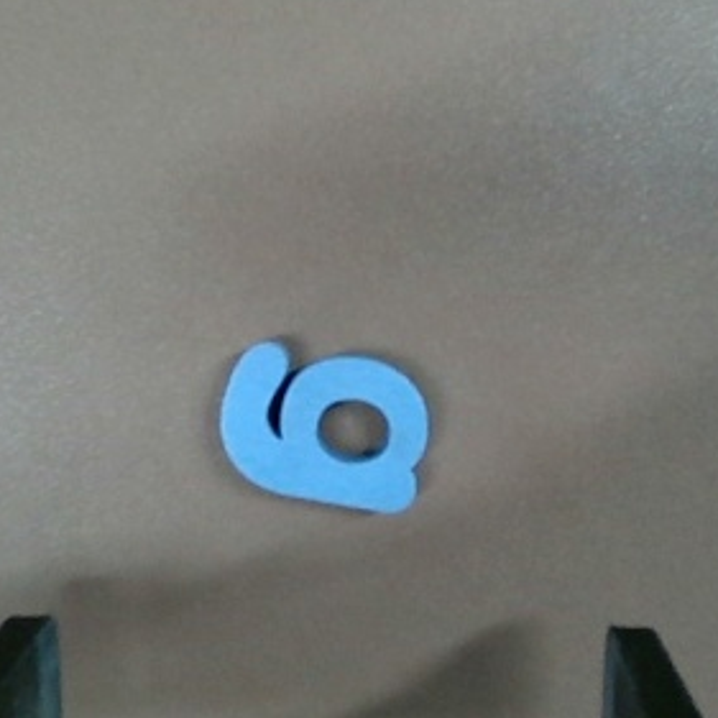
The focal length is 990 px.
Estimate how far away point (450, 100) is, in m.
0.168
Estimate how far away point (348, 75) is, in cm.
16.7
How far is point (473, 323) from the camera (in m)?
0.169
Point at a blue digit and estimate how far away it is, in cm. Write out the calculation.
Location: (274, 445)
Edges: (223, 408), (425, 444)
Size in the image = sqrt((425 - 223)^2 + (444 - 408)^2) = 205 px
Actual size: about 3.3 cm
Depth = focal length * actual size / size in the image = 990 * 3.3 / 205 = 15.9 cm
